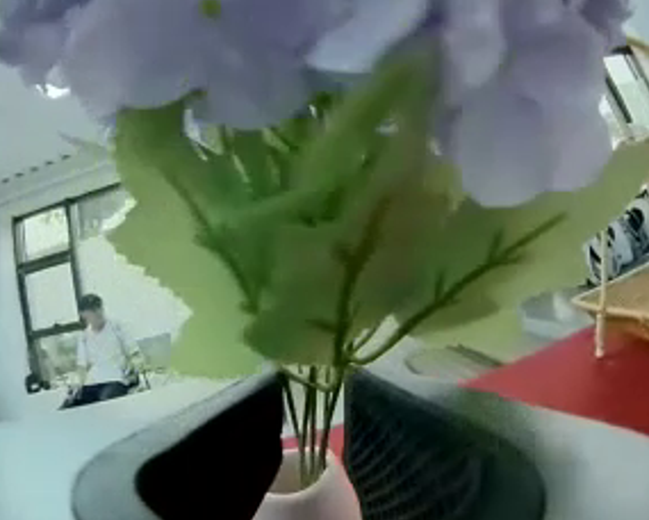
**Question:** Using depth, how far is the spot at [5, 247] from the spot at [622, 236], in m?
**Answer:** 6.146

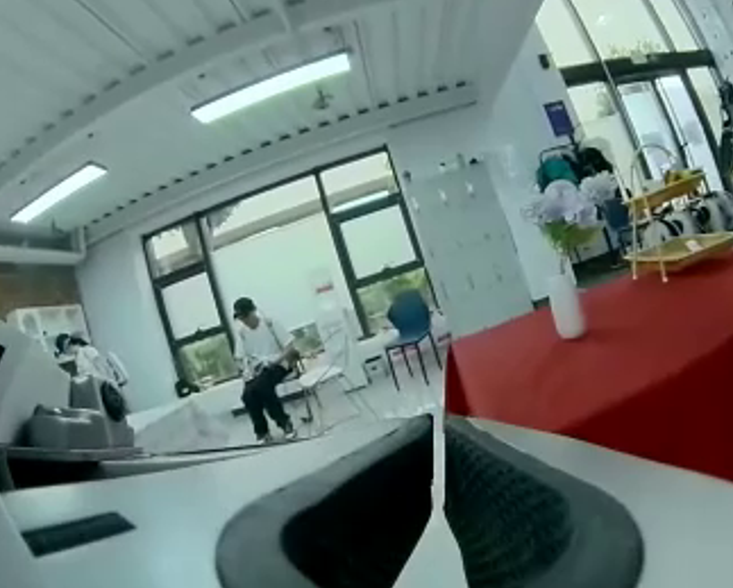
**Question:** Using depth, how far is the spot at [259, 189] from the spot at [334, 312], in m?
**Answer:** 1.785

